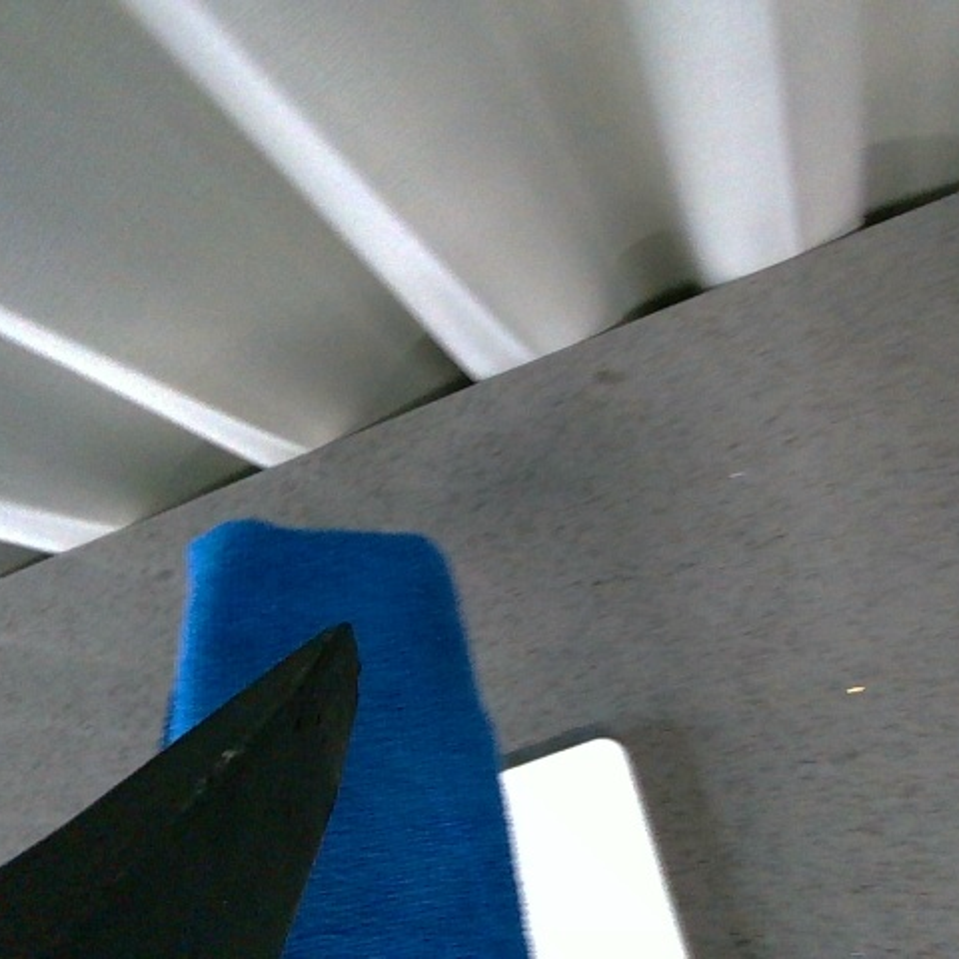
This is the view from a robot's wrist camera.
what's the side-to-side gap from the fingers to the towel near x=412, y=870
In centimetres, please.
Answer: left 5.7 centimetres
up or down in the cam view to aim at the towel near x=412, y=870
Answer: down
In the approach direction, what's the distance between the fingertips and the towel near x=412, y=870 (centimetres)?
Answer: 5.4 centimetres
